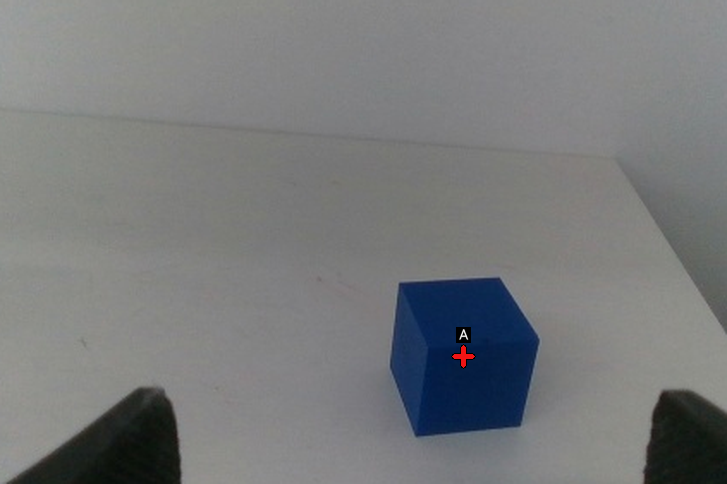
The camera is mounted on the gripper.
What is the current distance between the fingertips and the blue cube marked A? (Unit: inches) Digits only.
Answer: 8.4
